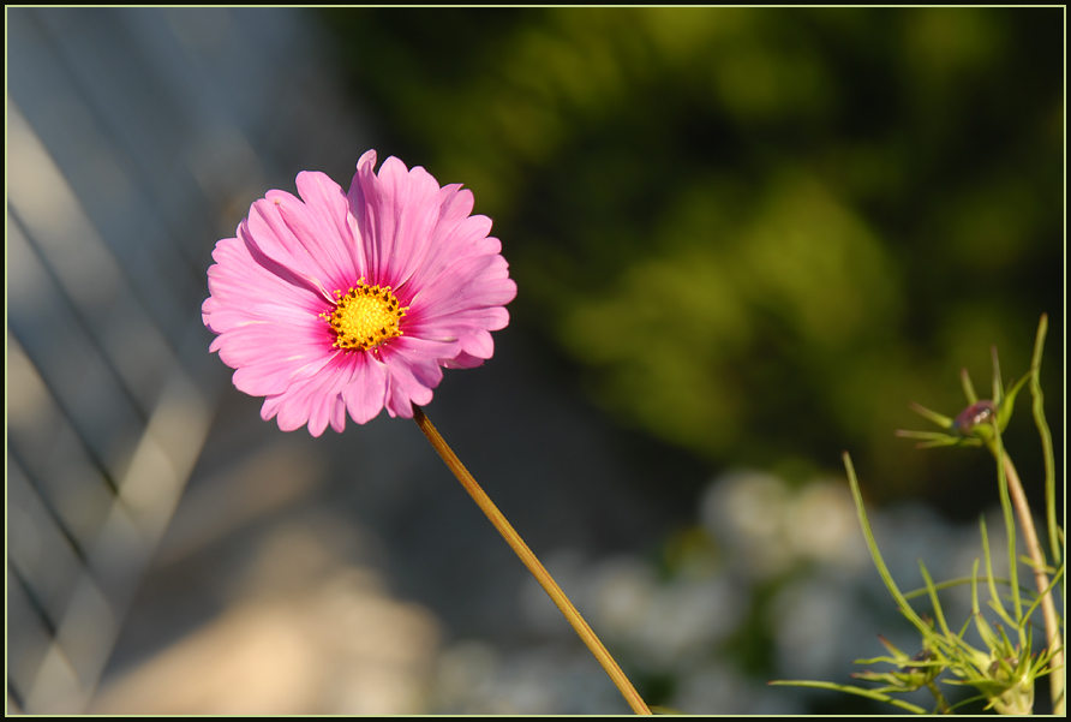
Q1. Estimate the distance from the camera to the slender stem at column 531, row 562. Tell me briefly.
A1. Approximately 21.5 cm.

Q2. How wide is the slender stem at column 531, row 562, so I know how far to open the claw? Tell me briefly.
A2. Roughly 0.3 cm.

